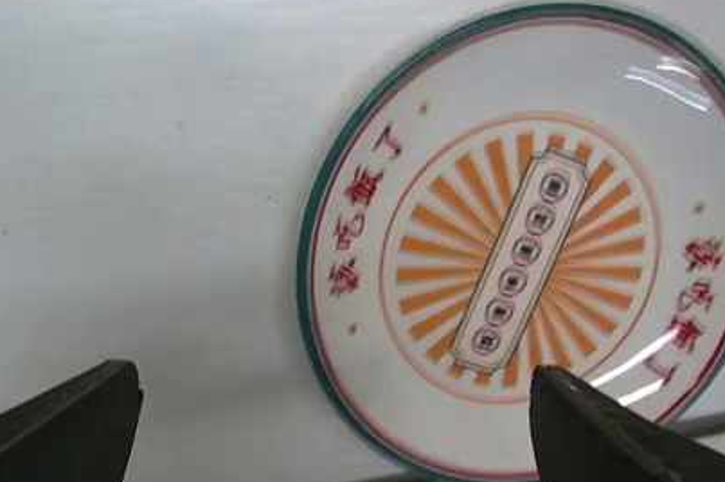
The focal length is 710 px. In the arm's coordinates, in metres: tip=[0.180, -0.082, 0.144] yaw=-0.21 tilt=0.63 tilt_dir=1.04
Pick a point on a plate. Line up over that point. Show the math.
Plate: at (542, 195)
Where the gripper would land: (268, 246)
Error right in the picture ≈ 0.113 m
Error up in the picture ≈ 0.017 m
Picture right, in the arm's axes = (cos(yaw), sin(yaw)) = (cos(-0.21), sin(-0.21)) = (0.978, -0.208)
Picture up, in the arm's axes = (-sin(yaw), cos(yaw)) = (0.208, 0.978)
Move = error right * picture right + error up * picture up = 0.113 * (0.978, -0.208) + 0.017 * (0.208, 0.978) = (0.114, -0.007) m
Target = tip + move = (0.180, -0.082) + (0.114, -0.007) = (0.294, -0.089) m
Length of the move = sqrt(0.114^2 + (-0.007)^2) = 0.114 m
Lined up to begin with (within 0.02 m)? 0.114 >= 0.02, so no
